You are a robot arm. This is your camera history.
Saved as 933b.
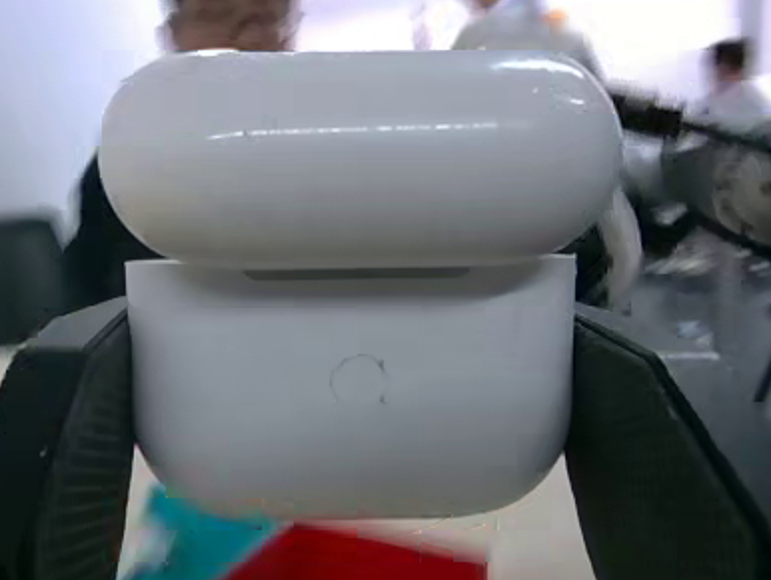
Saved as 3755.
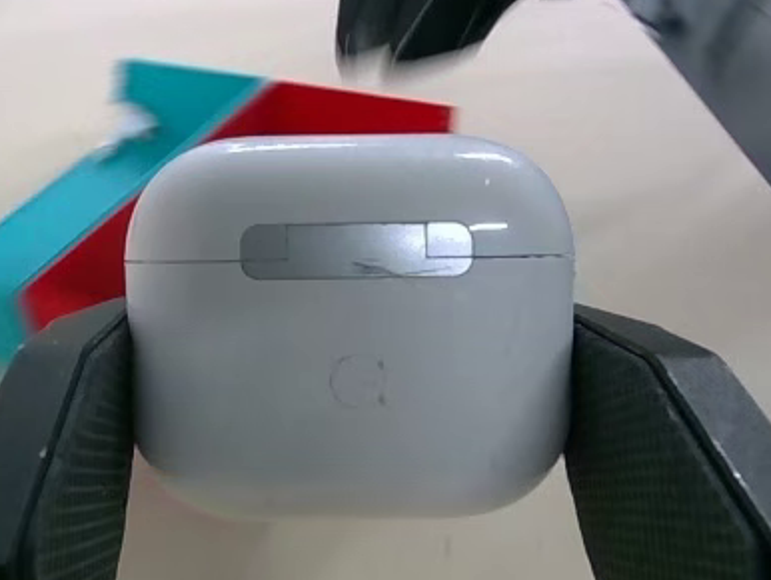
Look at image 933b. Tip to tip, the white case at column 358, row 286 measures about 0.049 meters.
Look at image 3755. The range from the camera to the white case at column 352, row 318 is 0.088 meters.
